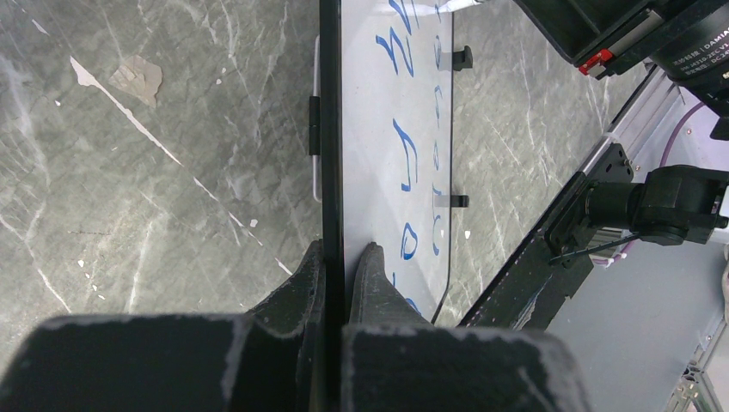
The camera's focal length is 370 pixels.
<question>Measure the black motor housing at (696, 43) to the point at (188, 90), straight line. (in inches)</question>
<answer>13.3</answer>
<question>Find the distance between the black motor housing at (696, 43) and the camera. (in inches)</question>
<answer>8.1</answer>
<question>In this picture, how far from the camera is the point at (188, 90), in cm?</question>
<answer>29.4</answer>
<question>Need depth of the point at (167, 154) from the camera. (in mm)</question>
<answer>291</answer>
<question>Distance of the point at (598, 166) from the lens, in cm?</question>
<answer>52.5</answer>
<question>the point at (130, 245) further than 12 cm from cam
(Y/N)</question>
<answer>Y</answer>
